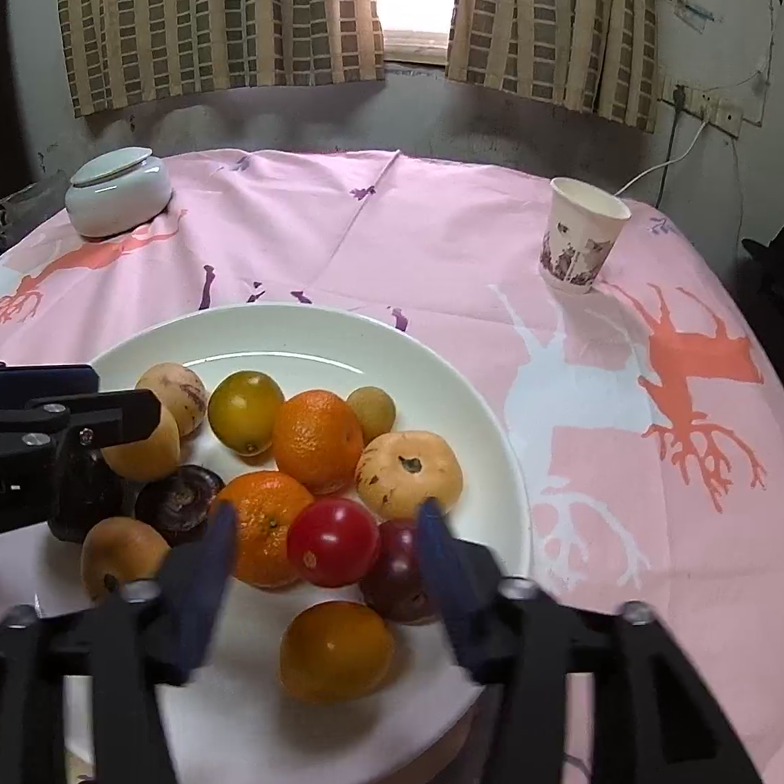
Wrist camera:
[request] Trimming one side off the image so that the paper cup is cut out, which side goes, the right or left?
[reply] Right.
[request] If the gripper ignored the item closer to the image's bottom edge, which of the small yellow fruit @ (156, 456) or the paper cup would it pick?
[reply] The paper cup.
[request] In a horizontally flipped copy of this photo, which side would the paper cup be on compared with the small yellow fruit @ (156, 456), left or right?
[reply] Left.
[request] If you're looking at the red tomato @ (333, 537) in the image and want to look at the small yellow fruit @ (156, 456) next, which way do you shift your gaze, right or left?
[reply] Left.
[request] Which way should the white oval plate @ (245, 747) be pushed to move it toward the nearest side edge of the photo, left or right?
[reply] Left.
